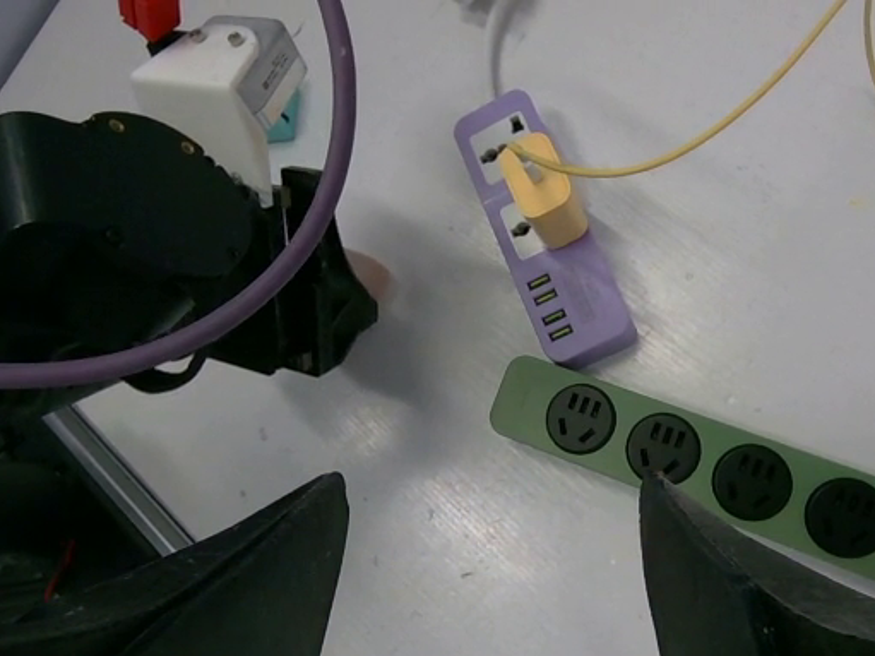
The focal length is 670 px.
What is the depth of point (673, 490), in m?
0.130
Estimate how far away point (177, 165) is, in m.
0.210
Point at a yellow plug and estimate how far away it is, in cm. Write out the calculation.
Pixel: (548, 202)
Endpoints: (516, 204), (570, 178)
Apparent span = √((570 - 516)² + (204 - 178)²) = 60 px
Real span ≈ 2.9 cm
Depth = focal length · real span / apparent span = 670 · 2.9 / 60 = 32.4 cm
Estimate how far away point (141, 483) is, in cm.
46.3
